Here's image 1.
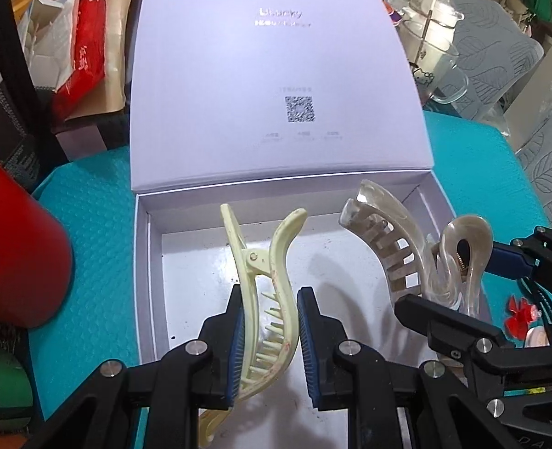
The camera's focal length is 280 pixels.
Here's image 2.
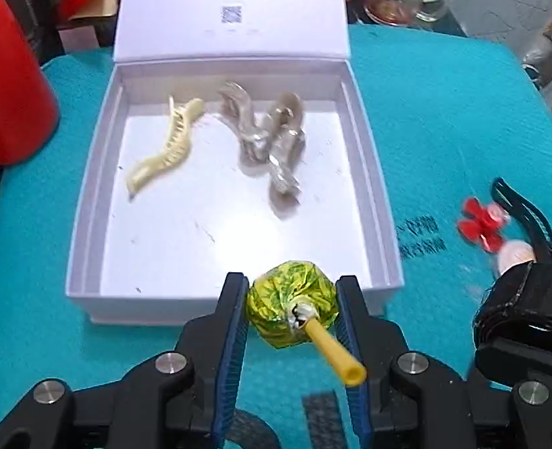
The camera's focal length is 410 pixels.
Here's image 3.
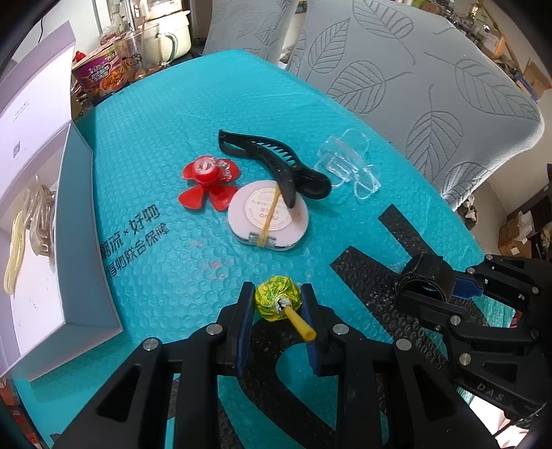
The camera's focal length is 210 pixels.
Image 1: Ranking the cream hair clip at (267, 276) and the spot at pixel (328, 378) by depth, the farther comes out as the cream hair clip at (267, 276).
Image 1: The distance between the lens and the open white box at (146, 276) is 152 mm.
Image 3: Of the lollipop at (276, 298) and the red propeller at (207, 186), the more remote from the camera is the red propeller.
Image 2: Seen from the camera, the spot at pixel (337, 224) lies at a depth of 331 mm.
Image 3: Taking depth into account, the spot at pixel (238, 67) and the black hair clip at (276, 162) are 210 mm apart.
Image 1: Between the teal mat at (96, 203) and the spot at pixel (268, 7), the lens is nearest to the spot at pixel (268, 7).
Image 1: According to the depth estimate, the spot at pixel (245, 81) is 167 mm from the camera.
